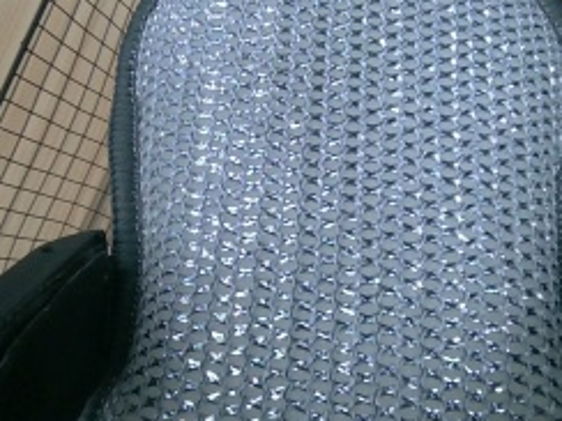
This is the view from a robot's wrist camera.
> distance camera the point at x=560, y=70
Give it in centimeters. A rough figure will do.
9 centimeters from the camera.
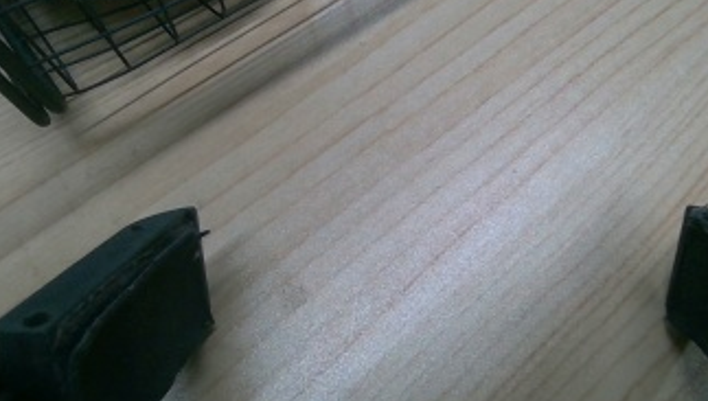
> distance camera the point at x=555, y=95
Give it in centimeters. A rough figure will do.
12 centimeters from the camera.
